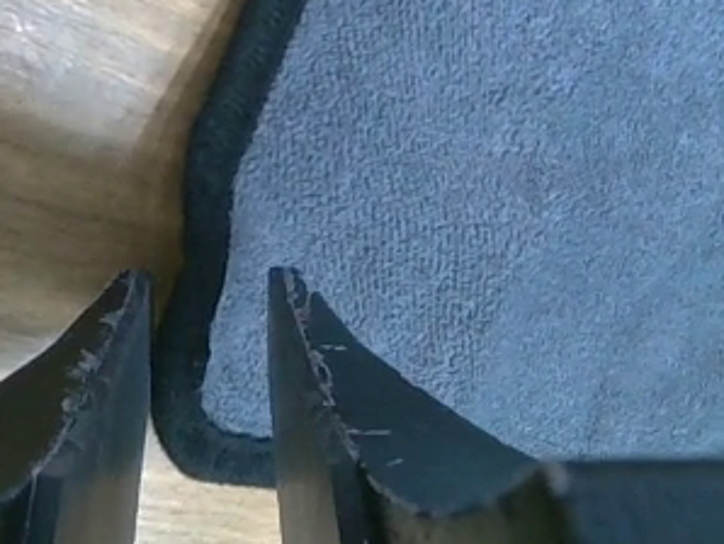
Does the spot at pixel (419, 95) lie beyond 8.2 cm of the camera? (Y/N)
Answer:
Y
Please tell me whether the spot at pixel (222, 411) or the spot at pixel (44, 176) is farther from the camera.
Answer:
spot at pixel (222, 411)
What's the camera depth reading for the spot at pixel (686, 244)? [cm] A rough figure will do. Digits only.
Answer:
25
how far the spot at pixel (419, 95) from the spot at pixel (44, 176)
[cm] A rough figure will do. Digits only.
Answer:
7
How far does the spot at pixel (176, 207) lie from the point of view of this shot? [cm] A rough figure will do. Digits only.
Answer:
15
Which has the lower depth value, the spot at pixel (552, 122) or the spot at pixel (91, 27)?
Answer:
spot at pixel (91, 27)
